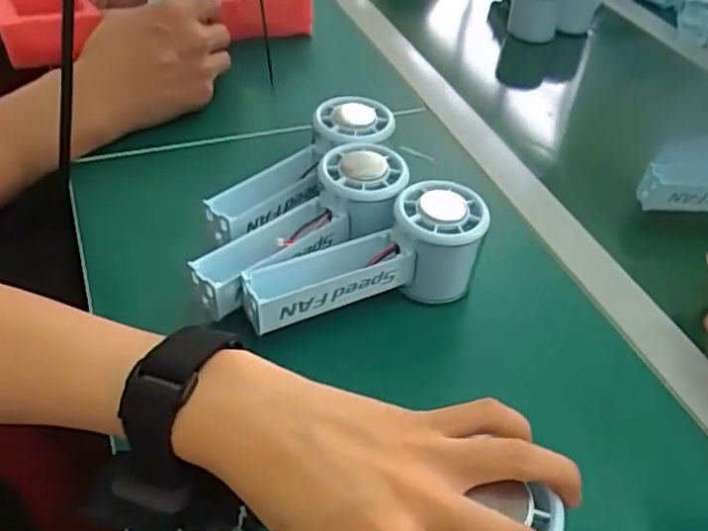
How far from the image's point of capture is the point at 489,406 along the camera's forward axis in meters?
0.255

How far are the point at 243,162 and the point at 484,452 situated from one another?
35.8 cm

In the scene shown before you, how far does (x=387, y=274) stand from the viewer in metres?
0.377

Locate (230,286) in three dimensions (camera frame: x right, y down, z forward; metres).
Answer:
(-0.068, 0.012, 0.358)

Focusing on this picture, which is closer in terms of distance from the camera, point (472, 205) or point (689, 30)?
point (472, 205)

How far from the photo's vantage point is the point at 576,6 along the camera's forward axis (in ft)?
2.274

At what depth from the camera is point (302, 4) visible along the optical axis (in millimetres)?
635

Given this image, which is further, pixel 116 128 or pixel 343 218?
pixel 116 128

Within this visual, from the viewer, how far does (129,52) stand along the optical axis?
0.488 metres

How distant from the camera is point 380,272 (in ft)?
1.216

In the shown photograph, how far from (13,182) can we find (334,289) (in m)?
0.243

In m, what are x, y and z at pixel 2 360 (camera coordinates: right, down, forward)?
(-0.157, 0.043, 0.296)

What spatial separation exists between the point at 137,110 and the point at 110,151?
38 millimetres

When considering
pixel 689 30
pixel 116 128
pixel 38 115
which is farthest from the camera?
pixel 689 30

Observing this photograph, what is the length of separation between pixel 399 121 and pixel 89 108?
0.249 m

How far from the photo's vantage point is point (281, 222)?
0.395 meters

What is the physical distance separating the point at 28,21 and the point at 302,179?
0.313m

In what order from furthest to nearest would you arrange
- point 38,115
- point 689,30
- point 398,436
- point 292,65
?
point 689,30 → point 292,65 → point 38,115 → point 398,436

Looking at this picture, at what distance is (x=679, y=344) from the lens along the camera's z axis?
412 mm

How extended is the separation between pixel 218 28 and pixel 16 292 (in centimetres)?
32.1

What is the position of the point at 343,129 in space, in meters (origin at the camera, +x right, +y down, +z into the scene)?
(-0.007, -0.093, 0.435)

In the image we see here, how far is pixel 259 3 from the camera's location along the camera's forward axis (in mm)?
607
